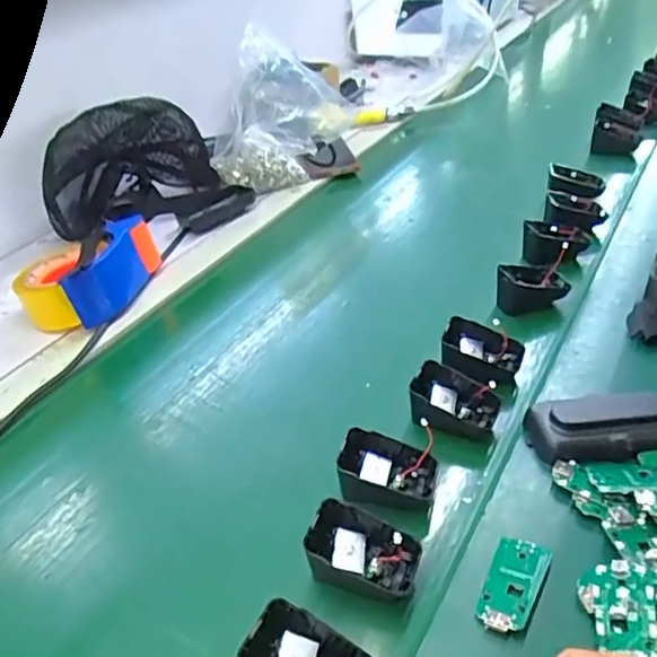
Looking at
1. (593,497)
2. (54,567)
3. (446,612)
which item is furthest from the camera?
(54,567)

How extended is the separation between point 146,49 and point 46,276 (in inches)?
34.44

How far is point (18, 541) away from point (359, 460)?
0.305 m

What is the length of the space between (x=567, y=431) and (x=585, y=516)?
61 millimetres

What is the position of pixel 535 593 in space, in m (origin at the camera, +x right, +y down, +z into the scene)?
(0.122, 0.156, 0.370)

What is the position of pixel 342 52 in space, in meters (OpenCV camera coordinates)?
(0.031, -0.616, 1.405)

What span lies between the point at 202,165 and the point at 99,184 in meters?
0.153

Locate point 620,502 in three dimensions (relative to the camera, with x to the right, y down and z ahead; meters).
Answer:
(0.191, 0.114, 0.413)

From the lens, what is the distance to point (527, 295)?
23.56 inches

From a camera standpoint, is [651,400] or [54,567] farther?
[54,567]

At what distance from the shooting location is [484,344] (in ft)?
1.833

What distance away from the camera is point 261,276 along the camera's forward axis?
926 millimetres

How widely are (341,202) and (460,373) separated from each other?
55.6cm

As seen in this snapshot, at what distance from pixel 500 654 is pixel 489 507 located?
100mm

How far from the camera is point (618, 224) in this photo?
2.385 feet

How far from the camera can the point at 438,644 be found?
359 millimetres

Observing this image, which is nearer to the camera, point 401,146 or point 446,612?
point 446,612

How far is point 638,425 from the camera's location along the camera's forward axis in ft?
1.471

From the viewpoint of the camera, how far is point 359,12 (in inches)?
59.16

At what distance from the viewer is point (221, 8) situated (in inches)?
51.08

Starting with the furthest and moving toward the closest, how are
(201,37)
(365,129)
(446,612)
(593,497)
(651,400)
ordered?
(201,37), (365,129), (651,400), (593,497), (446,612)

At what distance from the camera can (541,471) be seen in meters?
0.452
